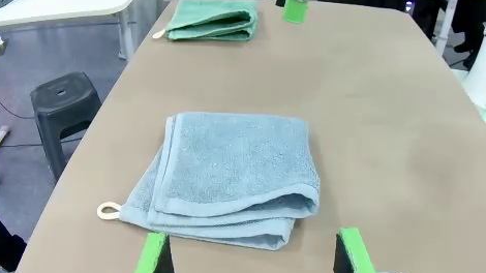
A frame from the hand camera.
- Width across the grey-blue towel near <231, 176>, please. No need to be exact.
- The true width of the grey-blue towel near <231, 176> is 20 centimetres.
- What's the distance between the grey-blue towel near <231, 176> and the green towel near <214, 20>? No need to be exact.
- The actual distance between the grey-blue towel near <231, 176> and the green towel near <214, 20> is close to 40 centimetres.
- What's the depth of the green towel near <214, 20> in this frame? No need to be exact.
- The green towel near <214, 20> lies at roughly 70 centimetres from the camera.
